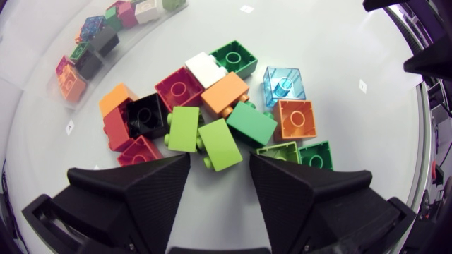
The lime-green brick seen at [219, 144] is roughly 1.9 centimeters across.
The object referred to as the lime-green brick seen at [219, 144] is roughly 3.1 centimeters long.
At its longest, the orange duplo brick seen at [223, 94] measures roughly 3.3 centimeters.
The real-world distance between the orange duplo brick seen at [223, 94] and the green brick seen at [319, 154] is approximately 9.7 centimeters.
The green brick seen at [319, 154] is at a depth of 11.6 centimeters.
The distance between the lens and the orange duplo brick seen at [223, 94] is 11.3 centimeters.
